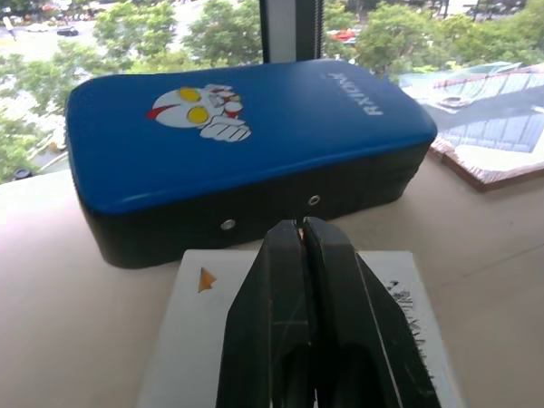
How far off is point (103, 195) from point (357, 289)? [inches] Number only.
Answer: 8
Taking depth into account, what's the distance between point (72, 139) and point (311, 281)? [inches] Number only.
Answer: 10
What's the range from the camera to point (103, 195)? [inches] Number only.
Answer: 9
